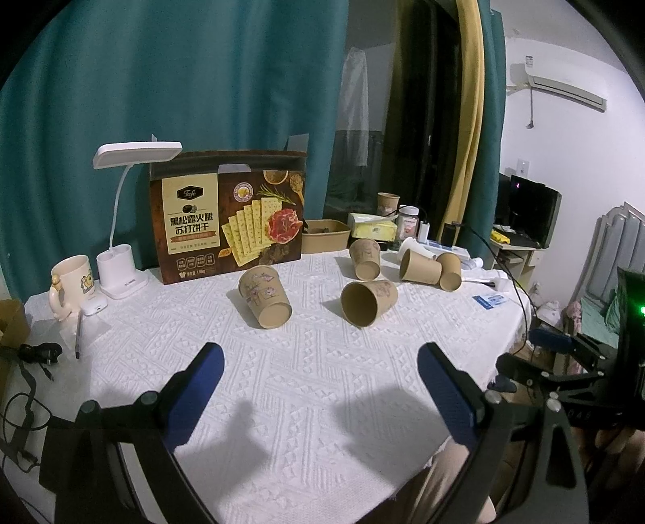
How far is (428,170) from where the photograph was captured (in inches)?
44.10

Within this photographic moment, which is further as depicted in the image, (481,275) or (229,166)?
(481,275)

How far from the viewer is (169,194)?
37.6 centimetres

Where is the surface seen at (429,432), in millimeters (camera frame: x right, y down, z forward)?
(125, 180, 221)

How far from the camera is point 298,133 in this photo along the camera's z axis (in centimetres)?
55.4

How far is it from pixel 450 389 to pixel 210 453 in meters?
0.230

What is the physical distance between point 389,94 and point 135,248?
57.58 inches

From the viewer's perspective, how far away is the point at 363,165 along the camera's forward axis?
1418 mm

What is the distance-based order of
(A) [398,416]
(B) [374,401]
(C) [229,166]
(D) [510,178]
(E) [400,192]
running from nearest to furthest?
(A) [398,416], (B) [374,401], (C) [229,166], (E) [400,192], (D) [510,178]

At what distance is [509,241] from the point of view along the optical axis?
1052 mm

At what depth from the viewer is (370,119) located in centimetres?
129.1

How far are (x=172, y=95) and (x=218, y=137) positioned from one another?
0.523ft

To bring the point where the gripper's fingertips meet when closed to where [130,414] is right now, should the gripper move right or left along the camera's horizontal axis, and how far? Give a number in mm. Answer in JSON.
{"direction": "left", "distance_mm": 60}

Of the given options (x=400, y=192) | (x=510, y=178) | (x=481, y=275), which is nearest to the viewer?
(x=481, y=275)

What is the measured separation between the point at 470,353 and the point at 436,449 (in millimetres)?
195

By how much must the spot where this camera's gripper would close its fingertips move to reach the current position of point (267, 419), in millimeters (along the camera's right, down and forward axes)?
(-56, 121, 99)

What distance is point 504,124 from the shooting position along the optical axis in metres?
1.414

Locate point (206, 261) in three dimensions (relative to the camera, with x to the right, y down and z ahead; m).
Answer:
(-0.233, -0.027, 0.471)

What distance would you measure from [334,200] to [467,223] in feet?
2.701

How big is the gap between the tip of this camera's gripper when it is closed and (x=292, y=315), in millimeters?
280

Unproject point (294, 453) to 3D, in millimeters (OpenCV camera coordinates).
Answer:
(-24, 176, 197)

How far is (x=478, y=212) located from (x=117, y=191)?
134.8 centimetres

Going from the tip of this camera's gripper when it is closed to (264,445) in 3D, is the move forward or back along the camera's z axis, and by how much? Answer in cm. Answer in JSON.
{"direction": "forward", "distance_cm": 7.0}

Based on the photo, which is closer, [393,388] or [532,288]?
[393,388]

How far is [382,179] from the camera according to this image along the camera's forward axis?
1.342 m

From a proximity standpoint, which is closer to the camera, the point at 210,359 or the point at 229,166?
the point at 210,359

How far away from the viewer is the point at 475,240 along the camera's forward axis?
3.459 ft
